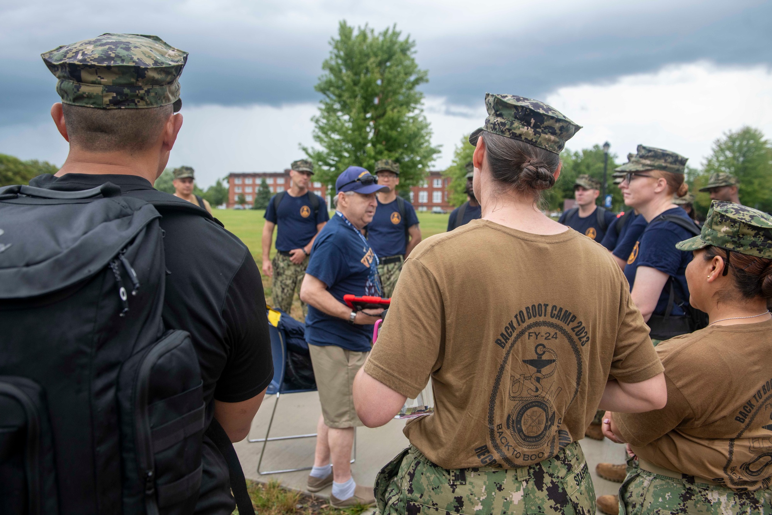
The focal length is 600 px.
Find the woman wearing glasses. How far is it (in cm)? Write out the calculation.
Location: (659, 239)
Opposite edges: (651, 147), (665, 338)
Span in pixels = sqrt((665 - 651)**2 + (338 - 147)**2) = 192 px
True span ~ 69.0 cm
Distance = focal length * true span / span in pixels = 600 * 69.0 / 192 = 215.6 cm
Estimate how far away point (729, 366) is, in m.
1.47
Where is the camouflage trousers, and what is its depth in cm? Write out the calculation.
Location: (287, 282)
Opposite edges: (286, 255), (288, 312)
Span in pixels = sqrt((288 - 286)**2 + (312 - 255)**2) = 57 px
True span ~ 40.7 cm
Distance = focal length * true span / span in pixels = 600 * 40.7 / 57 = 428.4 cm
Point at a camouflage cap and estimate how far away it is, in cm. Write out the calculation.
Location: (118, 71)
Opposite edges: (45, 65), (181, 72)
Span in pixels = sqrt((181 - 45)**2 + (72 - 65)**2) = 136 px
True span ~ 26.8 cm
Distance = focal length * true span / span in pixels = 600 * 26.8 / 136 = 118.2 cm
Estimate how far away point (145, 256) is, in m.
1.06
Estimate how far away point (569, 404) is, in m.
1.34
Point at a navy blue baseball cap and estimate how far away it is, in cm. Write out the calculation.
Location: (358, 181)
Opposite edges: (337, 178), (387, 186)
Span in pixels = sqrt((387 - 337)**2 + (186 - 178)**2) = 51 px
True span ~ 20.2 cm
Distance = focal length * true span / span in pixels = 600 * 20.2 / 51 = 237.6 cm
